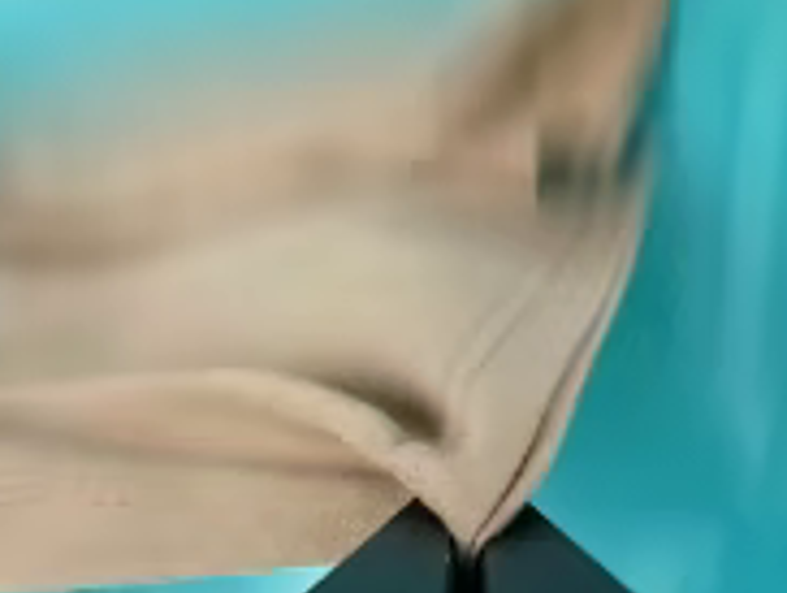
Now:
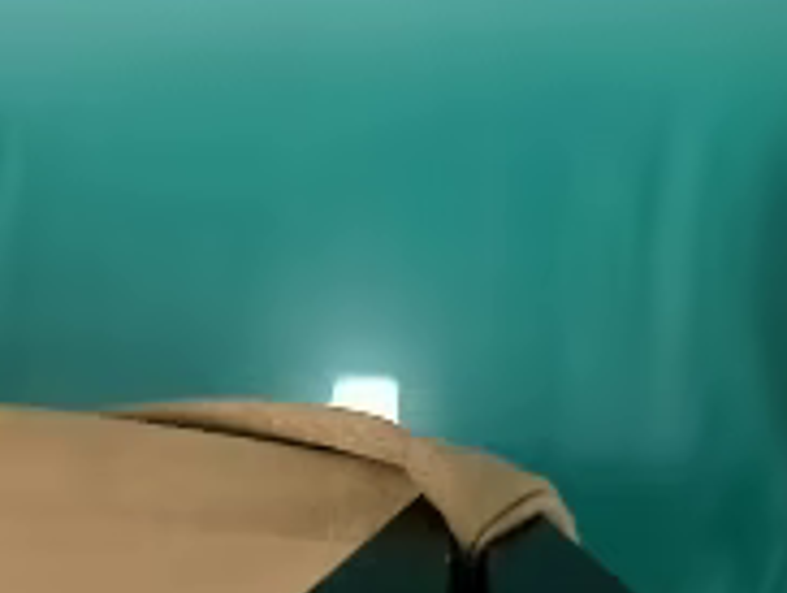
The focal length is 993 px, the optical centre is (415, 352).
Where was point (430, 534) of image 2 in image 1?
on the gripper
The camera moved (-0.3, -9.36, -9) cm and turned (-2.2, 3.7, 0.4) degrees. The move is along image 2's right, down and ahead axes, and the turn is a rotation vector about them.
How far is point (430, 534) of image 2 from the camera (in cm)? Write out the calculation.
Same point in image 1: it moves with the camera, so can't triangulate
Estimated depth ≈ 14.6 cm
